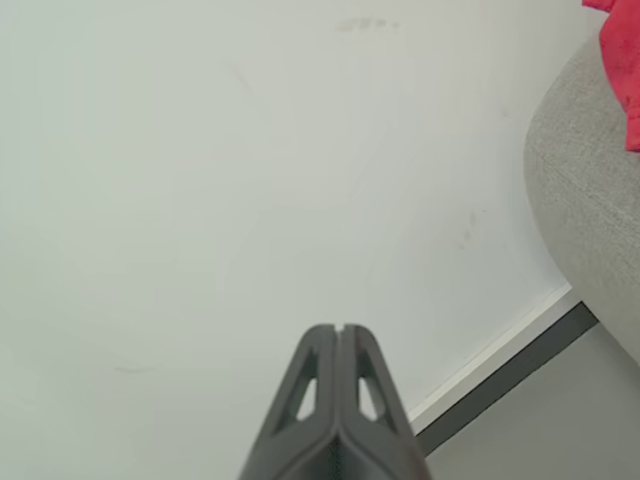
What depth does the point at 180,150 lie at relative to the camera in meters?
0.559

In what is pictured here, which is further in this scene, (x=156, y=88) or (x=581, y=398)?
(x=581, y=398)

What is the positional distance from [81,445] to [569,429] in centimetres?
56.8

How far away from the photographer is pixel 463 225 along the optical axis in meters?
0.617

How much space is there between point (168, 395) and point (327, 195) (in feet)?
0.988

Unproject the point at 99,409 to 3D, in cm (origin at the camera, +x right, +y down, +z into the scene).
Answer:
(-25.7, 19.5, 66.9)

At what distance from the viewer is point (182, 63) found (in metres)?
0.529

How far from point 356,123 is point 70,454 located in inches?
20.26

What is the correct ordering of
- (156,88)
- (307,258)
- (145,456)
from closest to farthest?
1. (156,88)
2. (307,258)
3. (145,456)

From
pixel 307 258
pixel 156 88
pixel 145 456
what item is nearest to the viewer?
pixel 156 88

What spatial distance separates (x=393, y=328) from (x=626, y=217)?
0.387 meters

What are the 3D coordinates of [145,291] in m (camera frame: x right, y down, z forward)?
(-0.183, 0.054, 0.614)

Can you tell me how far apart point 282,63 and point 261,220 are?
15.0 centimetres

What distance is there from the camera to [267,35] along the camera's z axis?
52.7 centimetres

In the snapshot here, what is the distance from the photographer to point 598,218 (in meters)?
0.327

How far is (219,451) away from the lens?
71.2 centimetres

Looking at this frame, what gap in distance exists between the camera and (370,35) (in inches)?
21.02

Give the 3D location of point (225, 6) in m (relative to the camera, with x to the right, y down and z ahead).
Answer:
(-0.080, -0.195, 0.515)

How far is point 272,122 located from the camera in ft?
1.826

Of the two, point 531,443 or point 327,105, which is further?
point 531,443

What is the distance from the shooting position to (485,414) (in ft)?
2.376

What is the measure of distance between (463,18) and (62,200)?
405 millimetres

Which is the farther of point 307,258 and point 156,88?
point 307,258
